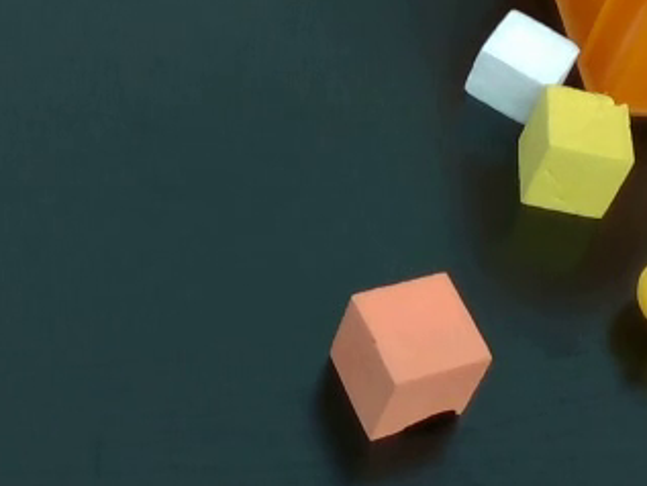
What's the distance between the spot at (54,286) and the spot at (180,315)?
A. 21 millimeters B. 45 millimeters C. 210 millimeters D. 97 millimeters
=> B.
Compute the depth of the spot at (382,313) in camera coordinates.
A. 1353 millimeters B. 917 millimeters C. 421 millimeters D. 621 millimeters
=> C.
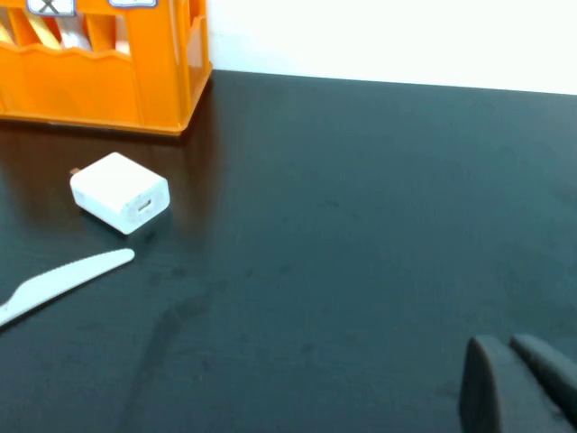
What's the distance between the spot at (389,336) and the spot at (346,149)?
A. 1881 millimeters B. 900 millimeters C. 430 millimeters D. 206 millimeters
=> D.
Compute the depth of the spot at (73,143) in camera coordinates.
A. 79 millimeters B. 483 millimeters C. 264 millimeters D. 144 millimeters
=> B.
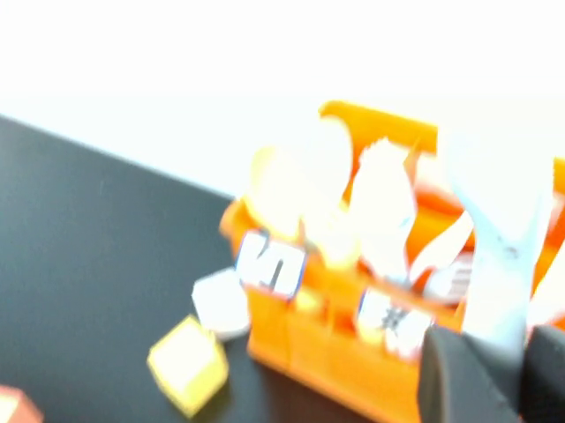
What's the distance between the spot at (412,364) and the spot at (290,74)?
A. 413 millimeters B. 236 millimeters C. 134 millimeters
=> B.
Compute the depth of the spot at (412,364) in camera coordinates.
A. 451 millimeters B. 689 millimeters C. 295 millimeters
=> C.
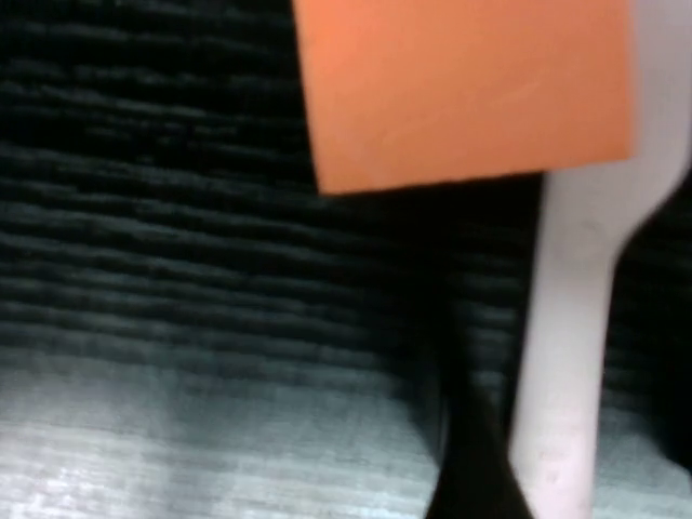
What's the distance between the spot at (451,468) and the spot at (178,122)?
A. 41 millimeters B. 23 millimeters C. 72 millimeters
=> C.
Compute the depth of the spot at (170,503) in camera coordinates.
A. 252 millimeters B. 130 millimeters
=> B.
